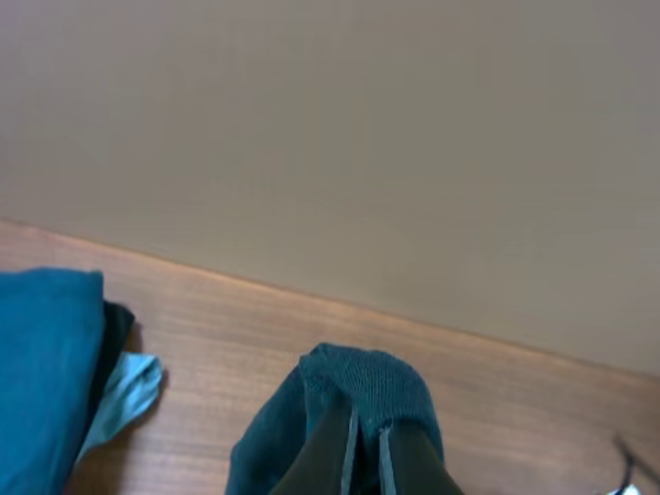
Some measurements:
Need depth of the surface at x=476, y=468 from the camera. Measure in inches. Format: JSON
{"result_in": 20.3}
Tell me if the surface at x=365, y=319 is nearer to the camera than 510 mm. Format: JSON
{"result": false}
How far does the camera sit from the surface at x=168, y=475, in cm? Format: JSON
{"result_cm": 45.5}
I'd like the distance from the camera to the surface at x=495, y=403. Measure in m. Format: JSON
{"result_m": 0.583}
